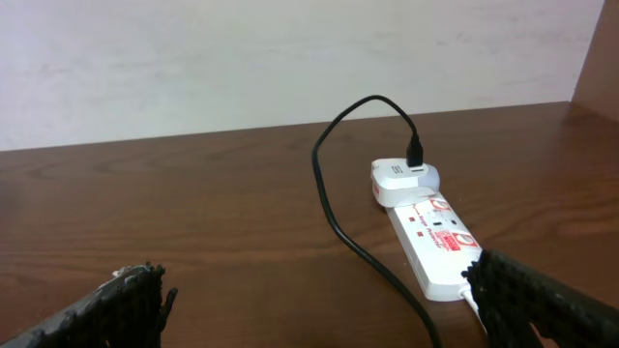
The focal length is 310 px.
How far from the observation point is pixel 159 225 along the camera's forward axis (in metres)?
0.38

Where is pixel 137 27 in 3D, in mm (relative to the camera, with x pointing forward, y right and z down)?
(509, -276, -238)

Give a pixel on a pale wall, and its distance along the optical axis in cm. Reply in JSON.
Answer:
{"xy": [290, 58], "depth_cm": 55.0}

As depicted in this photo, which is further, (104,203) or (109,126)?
(109,126)

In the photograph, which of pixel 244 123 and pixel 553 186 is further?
pixel 244 123

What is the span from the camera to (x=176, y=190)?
444 millimetres

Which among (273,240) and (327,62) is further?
(327,62)

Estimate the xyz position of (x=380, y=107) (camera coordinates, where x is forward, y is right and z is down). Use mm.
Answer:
(608, 143, -126)

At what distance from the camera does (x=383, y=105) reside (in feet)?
1.99

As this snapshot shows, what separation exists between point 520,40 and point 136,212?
68.3 cm

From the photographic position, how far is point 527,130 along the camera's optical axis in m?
0.52

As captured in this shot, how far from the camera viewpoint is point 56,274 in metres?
0.33

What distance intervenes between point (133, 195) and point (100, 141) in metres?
0.25

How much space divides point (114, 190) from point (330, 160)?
32.2 centimetres

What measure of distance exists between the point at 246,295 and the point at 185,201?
0.616 feet

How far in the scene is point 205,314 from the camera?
0.27 metres

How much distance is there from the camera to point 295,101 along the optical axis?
59.2cm

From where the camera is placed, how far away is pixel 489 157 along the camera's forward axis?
1.505 feet
